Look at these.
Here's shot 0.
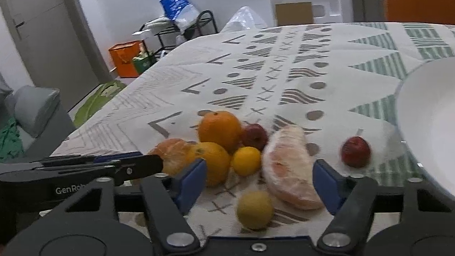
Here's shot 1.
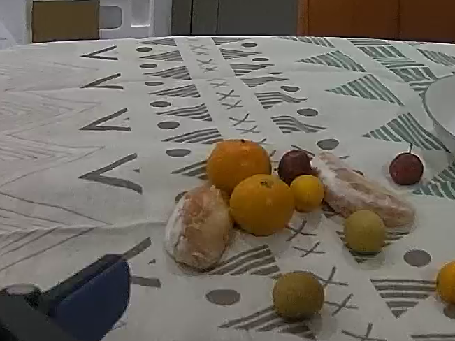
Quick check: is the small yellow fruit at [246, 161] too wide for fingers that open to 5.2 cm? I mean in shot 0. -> No
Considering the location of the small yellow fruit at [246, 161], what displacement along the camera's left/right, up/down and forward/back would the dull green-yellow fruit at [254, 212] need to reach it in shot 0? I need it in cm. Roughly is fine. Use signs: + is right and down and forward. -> -1, -3, 4
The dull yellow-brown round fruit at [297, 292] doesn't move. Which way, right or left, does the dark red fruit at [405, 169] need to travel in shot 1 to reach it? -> left
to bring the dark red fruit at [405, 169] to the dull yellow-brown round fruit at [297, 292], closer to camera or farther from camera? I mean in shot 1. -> closer
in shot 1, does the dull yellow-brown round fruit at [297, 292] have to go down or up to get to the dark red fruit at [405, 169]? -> up
